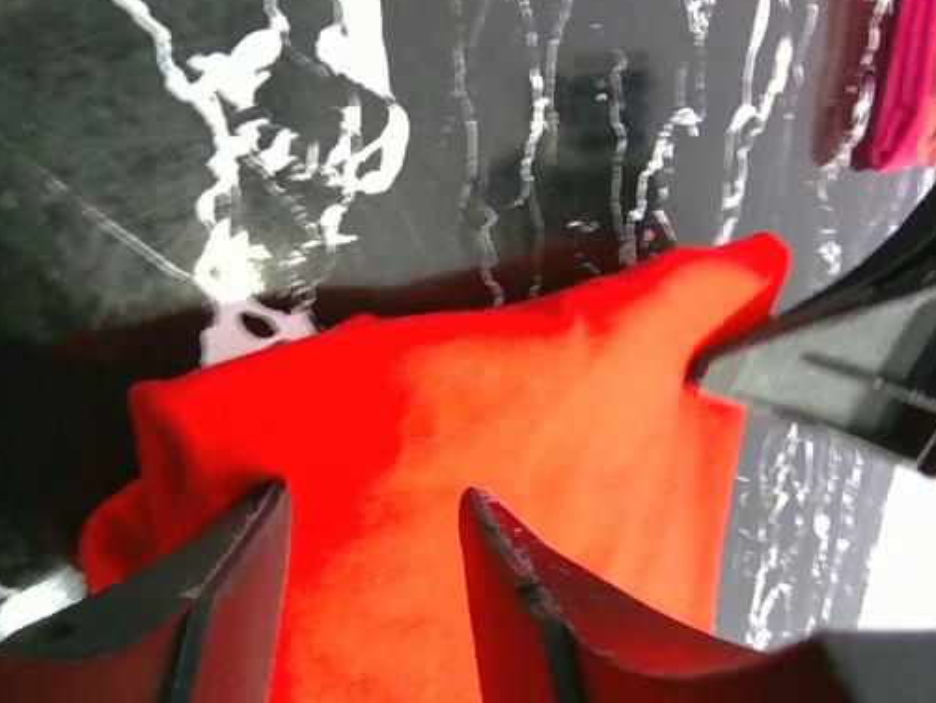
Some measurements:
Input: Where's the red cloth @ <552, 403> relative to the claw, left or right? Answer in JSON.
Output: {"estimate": "right"}
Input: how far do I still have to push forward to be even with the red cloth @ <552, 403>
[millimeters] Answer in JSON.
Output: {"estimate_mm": 50}
